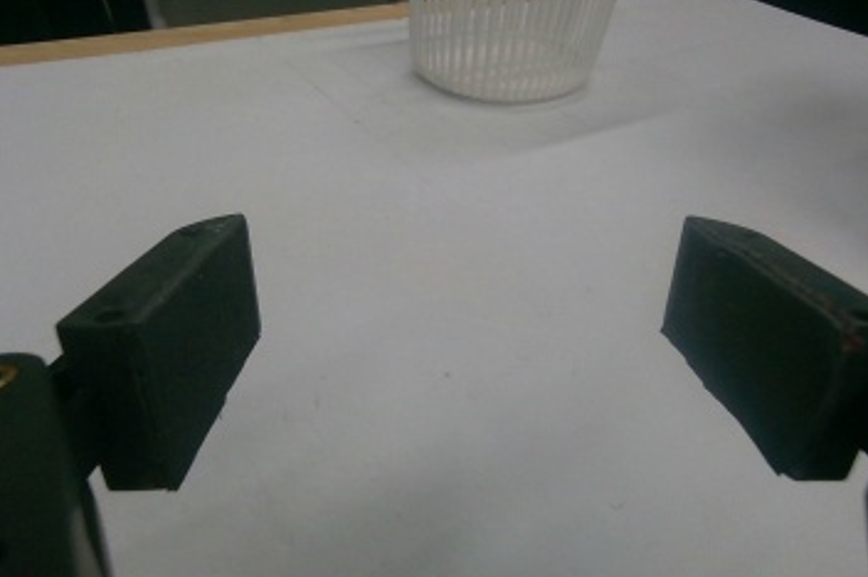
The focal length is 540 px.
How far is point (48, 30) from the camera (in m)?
1.251
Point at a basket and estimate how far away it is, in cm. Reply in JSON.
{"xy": [506, 40], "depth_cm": 30.5}
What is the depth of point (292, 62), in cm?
36.0
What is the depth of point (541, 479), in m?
0.150
